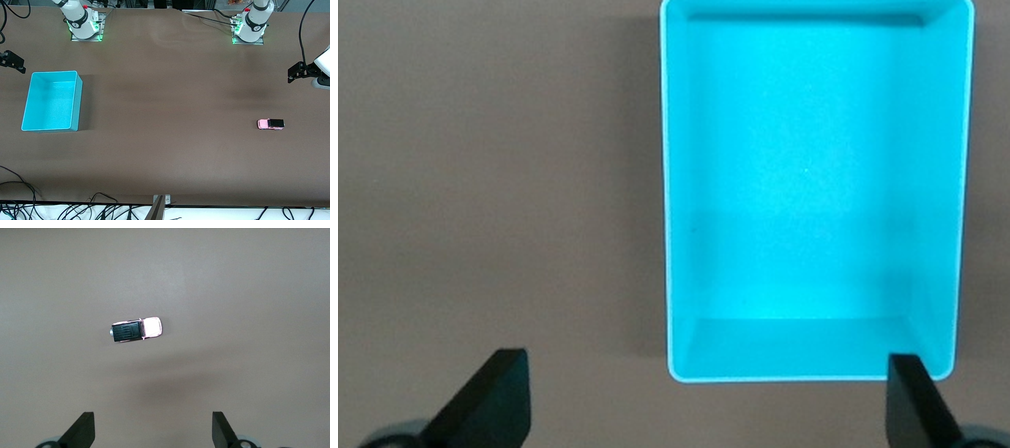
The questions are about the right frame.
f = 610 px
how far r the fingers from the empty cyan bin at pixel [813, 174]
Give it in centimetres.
42.2 cm
